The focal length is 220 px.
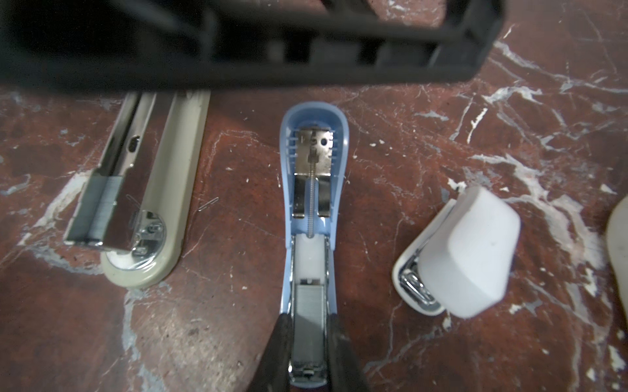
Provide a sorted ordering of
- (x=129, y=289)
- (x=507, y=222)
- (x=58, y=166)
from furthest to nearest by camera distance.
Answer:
1. (x=58, y=166)
2. (x=129, y=289)
3. (x=507, y=222)

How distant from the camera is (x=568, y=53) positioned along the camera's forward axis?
16.6cm

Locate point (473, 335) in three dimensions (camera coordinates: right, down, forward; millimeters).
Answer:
(81, 62, 106)

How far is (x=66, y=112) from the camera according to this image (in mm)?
146

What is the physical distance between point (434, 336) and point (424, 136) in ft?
0.350

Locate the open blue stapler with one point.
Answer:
(311,170)

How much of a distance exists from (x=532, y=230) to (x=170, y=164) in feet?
0.669

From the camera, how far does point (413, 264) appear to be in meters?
0.110

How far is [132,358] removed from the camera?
0.333 ft

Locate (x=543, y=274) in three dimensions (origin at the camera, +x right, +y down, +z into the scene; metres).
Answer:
(0.124, 0.037, 0.115)

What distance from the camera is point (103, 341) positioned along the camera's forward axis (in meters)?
0.104

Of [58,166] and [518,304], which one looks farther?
[58,166]

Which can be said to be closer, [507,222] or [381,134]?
[507,222]

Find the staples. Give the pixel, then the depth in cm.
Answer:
(309,305), 8.9 cm

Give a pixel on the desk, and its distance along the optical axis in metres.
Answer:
(442,136), 0.142 metres

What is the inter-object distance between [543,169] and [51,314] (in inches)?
11.00

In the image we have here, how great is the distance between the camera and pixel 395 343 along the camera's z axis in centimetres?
10.5

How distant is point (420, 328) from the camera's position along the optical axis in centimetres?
10.7

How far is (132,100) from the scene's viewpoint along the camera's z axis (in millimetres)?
116

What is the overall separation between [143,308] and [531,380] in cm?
18.4
